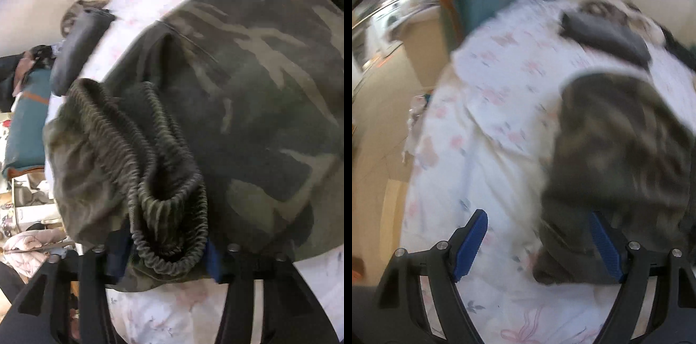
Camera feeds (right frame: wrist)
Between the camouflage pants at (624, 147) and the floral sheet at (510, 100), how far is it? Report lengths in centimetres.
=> That's roughly 16.8 centimetres.
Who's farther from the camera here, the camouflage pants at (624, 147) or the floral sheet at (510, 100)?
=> It would be the floral sheet.
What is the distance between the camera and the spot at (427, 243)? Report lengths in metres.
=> About 0.142 metres.
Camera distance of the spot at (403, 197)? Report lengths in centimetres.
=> The depth is 48.8 centimetres.
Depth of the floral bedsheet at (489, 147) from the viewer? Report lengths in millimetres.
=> The depth is 193 millimetres.
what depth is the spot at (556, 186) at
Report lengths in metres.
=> 0.137 metres from the camera.
